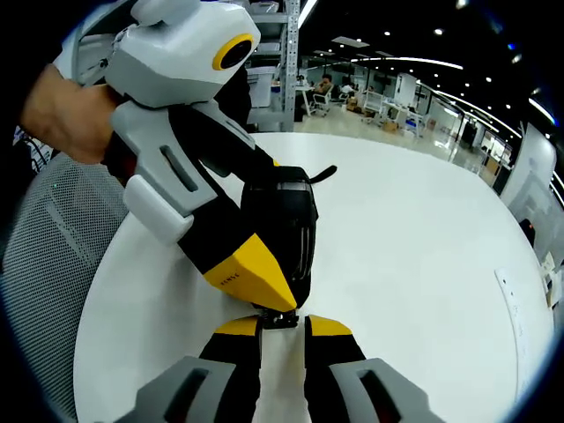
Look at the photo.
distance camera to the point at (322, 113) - 345.3 cm
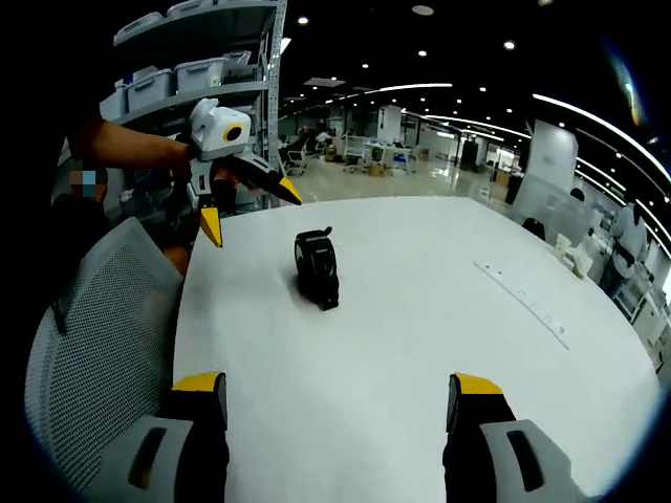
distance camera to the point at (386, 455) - 14.6 cm
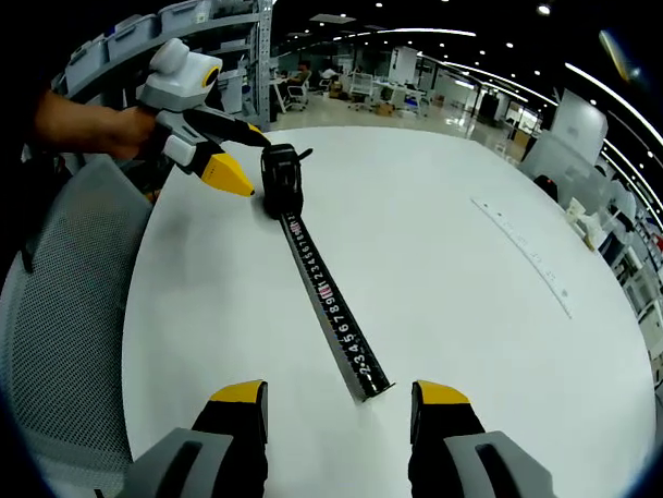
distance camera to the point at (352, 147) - 50.1 cm
